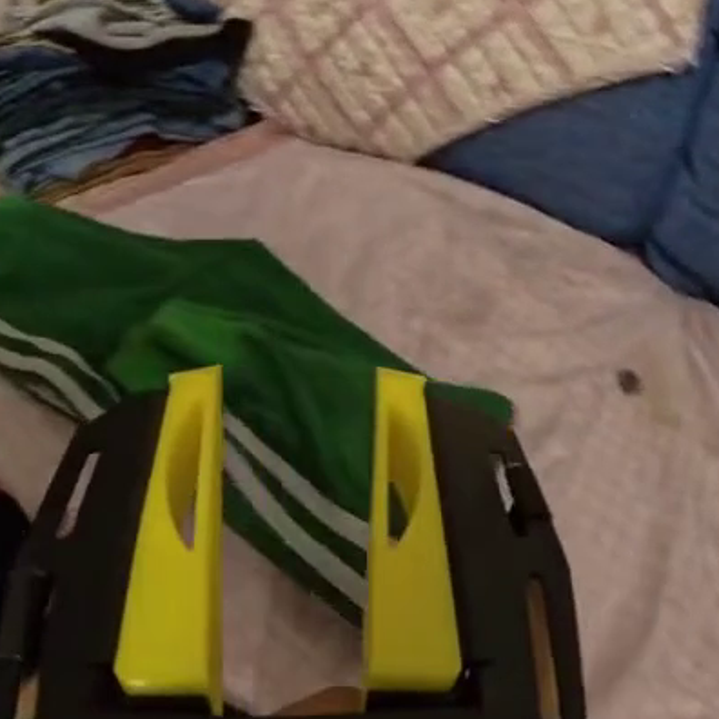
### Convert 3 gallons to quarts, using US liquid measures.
Three US gallons equal 12 quarts.

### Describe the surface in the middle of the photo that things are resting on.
It is a soft, pale pink cloth surface, like a bed or a blanket, with some wrinkles and a small dark spot.

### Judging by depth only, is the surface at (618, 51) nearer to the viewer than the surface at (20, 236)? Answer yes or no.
no

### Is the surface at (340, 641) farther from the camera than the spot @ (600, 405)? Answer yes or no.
no

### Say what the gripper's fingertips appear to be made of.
They appear to be made of plastic.

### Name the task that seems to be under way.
Handling or folding clothes

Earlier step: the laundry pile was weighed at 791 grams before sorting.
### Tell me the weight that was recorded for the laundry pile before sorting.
791 grams

